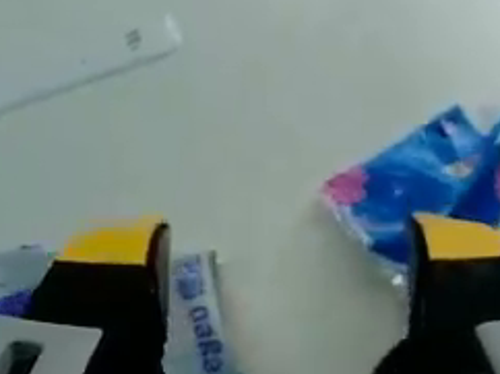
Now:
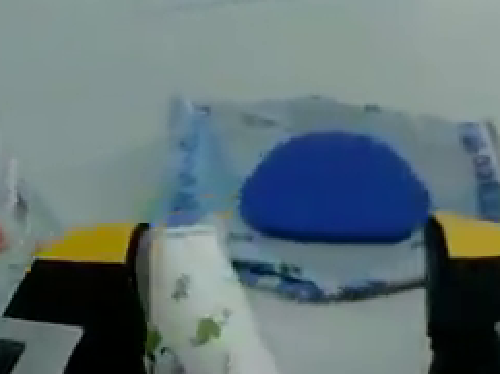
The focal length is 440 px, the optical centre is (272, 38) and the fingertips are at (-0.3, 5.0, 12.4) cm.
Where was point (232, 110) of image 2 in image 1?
out of view
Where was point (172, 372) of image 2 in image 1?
out of view
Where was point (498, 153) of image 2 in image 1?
[220, 299]
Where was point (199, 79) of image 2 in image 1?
out of view
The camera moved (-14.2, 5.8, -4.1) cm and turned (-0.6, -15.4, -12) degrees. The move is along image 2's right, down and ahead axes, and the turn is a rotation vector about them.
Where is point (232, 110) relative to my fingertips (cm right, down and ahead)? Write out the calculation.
In image 1: out of view, so can't triangulate
Depth by eye ≈ 28.6 cm
Right of the camera = (x − centre x) × depth / focal length = (232 − 272) × 28.6 / 440 = -2.6 cm
Down from the camera = (y − centre y) × depth / focal length = (110 − 38) × 28.6 / 440 = 4.7 cm
From the fingertips = (right, down, depth) − fingertips = (-2.6, 4.7, 28.6) − (-0.3, 5.0, 12.4) = (-2.3, -0.3, 16.2) cm
Would closing now pinch that exact spot? no
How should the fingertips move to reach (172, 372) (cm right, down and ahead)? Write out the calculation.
In image 1: out of view, so can't triangulate
Depth by eye ≈ 13.2 cm
Right of the camera ≈ -3.9 cm
Down from the camera ≈ 13.1 cm
From the fingertips = (right, down, depth) − fingertips = (-3.9, 13.1, 13.2) − (-0.3, 5.0, 12.4) = (-3.6, 8.1, 0.8) cm
Would closing now pinch that exact spot? no
